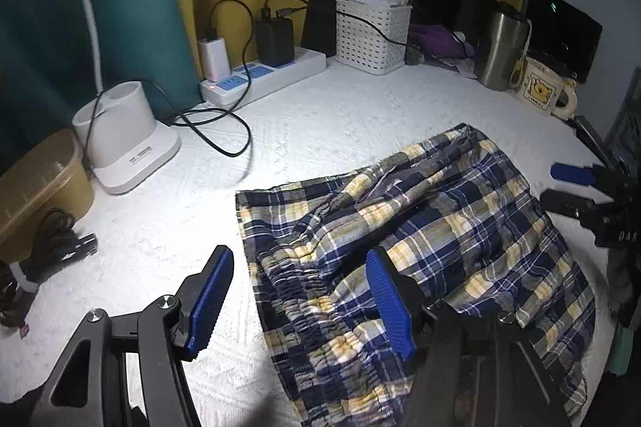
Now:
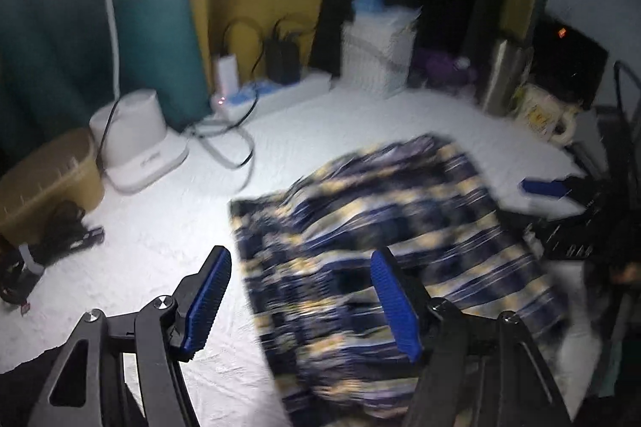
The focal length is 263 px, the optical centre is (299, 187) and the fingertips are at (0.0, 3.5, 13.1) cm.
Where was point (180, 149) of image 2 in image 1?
[171, 142]
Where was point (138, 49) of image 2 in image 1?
[119, 37]
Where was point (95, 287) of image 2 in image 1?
[92, 300]
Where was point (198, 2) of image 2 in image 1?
out of view
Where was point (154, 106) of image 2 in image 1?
[140, 98]
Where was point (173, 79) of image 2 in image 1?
[159, 67]
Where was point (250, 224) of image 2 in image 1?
[262, 218]
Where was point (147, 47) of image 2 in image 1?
[130, 35]
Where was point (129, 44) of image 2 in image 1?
[109, 34]
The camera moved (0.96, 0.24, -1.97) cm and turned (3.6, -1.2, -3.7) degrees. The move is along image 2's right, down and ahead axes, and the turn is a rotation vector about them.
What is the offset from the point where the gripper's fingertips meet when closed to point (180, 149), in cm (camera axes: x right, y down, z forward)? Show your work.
Match in image 1: (171, 142)
Lens distortion: too large to triangulate
Estimated depth ~ 27.8 cm
Right of the camera ~ -13.7 cm
Down from the camera ~ -4.4 cm
From the fingertips = (right, down, depth) - fingertips = (-13.7, -4.4, 27.8) - (0.0, 3.5, 13.1) = (-13.7, -7.9, 14.7) cm
Between the fingers? no
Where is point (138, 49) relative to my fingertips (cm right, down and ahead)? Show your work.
Match in image 1: (119, 37)
Lens distortion: too large to triangulate
Estimated depth ~ 20.8 cm
Right of the camera ~ -16.8 cm
Down from the camera ~ -14.5 cm
From the fingertips = (right, down, depth) - fingertips = (-16.8, -14.5, 20.8) - (0.0, 3.5, 13.1) = (-16.8, -18.0, 7.7) cm
Between the fingers? no
